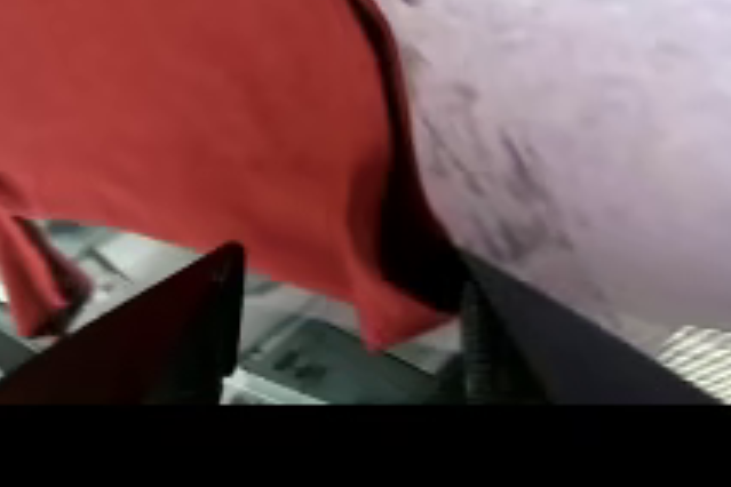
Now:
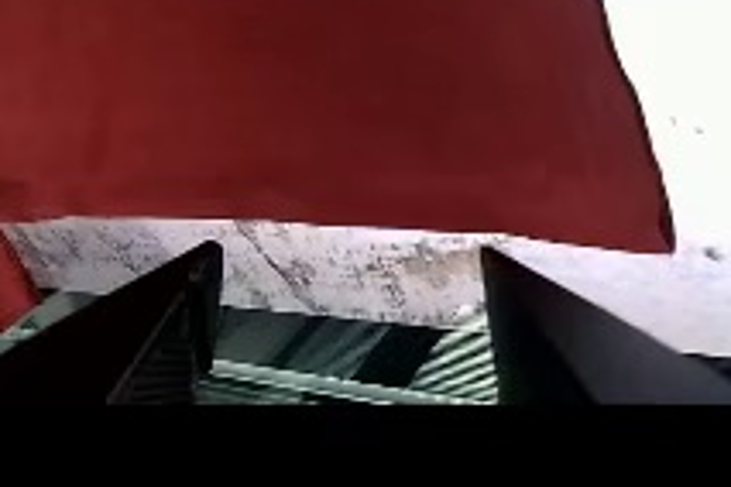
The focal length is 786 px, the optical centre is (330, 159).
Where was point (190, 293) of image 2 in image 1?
on the gripper
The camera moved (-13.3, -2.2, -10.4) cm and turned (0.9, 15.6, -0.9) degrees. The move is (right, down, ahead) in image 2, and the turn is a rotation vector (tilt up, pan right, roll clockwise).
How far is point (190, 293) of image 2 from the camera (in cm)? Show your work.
Match in image 1: it moves with the camera, so can't triangulate
Depth by eye ~ 14.3 cm
